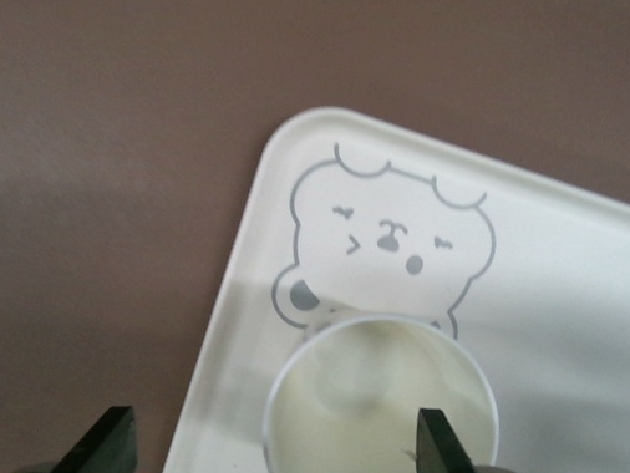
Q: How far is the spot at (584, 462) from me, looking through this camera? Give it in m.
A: 0.241
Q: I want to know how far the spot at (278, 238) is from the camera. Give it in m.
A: 0.232
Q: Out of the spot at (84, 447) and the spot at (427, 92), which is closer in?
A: spot at (84, 447)
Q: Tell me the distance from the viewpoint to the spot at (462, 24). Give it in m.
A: 0.243
